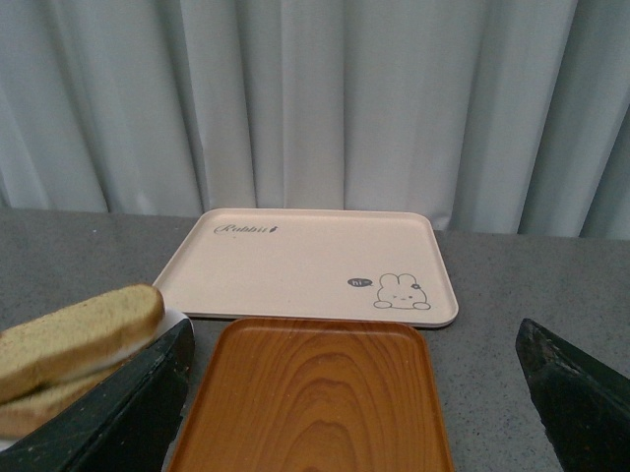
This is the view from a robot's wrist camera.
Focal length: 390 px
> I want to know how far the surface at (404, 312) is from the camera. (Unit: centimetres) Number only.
46.6
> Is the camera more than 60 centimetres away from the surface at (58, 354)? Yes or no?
no
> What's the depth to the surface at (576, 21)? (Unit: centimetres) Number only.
50.1
